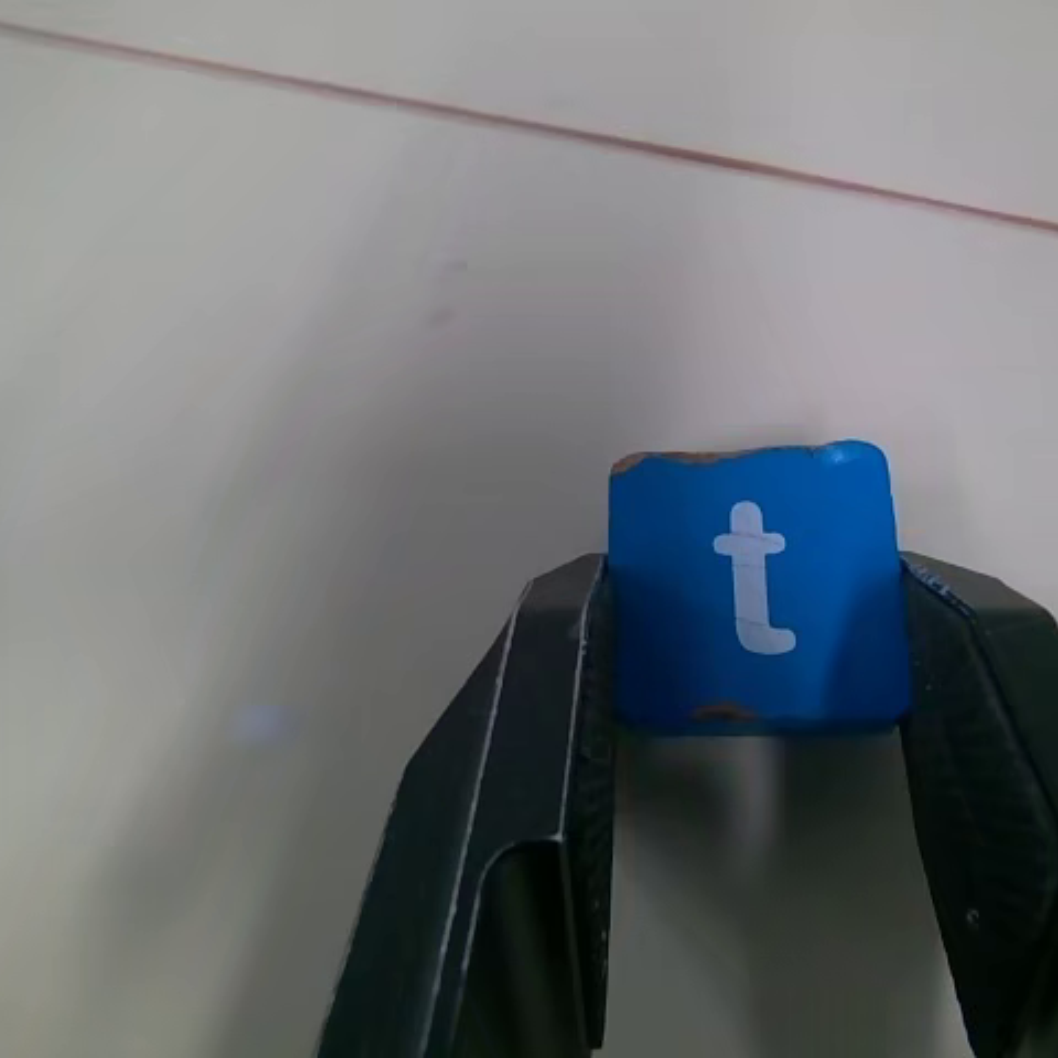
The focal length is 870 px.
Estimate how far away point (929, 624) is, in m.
0.085
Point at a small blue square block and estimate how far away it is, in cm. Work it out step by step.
Pixel: (752, 560)
Endpoints: (750, 453), (764, 730)
Apparent span = sqrt((764 - 750)^2 + (730 - 453)^2) = 277 px
True span ≈ 3.1 cm
Depth = focal length * true span / apparent span = 870 * 3.1 / 277 = 9.7 cm
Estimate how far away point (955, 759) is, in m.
0.076
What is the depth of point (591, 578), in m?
0.092
